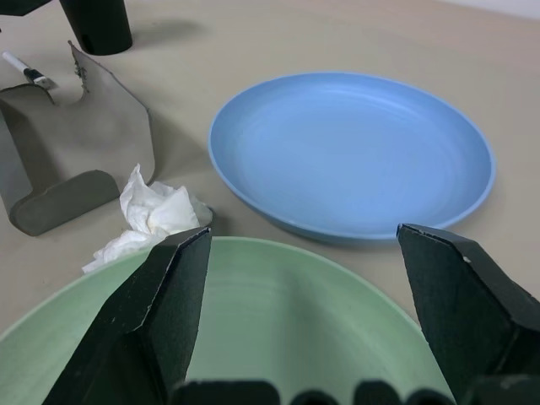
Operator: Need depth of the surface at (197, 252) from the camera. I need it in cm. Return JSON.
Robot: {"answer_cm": 8.9}
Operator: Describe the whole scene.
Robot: Two dark gripper jaws reach in from the bottom of the view, over a pale green plate on a beige surface. A blue plate sits beyond it on the right, and a crumpled white tissue lies to the left, next to a bent gray piece with a ragged edge. A white marker-like object with a dark end and the bottom of a black cylindrical object are visible toward the upper left.
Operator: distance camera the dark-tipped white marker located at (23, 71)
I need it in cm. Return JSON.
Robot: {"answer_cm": 33.8}
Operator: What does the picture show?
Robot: A robot gripper's dark jaws are over a green plate, with a blue plate, a crumpled white tissue and a bent gray piece of material nearby on a beige surface.
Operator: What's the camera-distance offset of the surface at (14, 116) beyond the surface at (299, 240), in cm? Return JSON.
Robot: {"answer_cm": 7.8}
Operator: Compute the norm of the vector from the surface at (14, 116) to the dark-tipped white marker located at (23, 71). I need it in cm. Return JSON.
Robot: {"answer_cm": 10.9}
